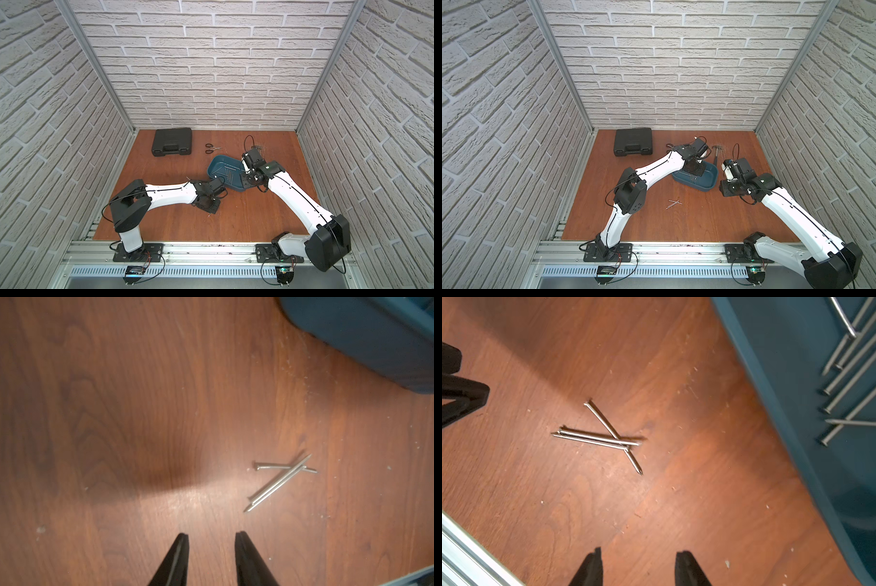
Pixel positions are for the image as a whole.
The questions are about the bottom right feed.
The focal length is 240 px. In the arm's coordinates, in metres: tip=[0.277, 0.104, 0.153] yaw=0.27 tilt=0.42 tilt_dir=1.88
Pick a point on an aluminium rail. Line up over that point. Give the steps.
Aluminium rail: at (443, 535)
Spot straight below the gripper: (648, 485)
Error right in the image ≈ -0.220 m
Error up in the image ≈ -0.060 m
Image right, in the arm's axes = (cos(yaw), sin(yaw)) = (cos(0.27), sin(0.27)) = (0.964, 0.267)
Image up, in the arm's axes = (-sin(yaw), cos(yaw)) = (-0.267, 0.964)
Move = error right × image right + error up × image up = -0.220 × (0.964, 0.267) + (-0.060) × (-0.267, 0.964) = (-0.196, -0.117) m
New position = tip + move = (0.277, 0.104) + (-0.196, -0.117) = (0.081, -0.013) m
Distance to move = √((-0.196)² + (-0.117)²) = 0.228 m
Already lined up (within 0.02 m)? 0.228 ≥ 0.02, so no
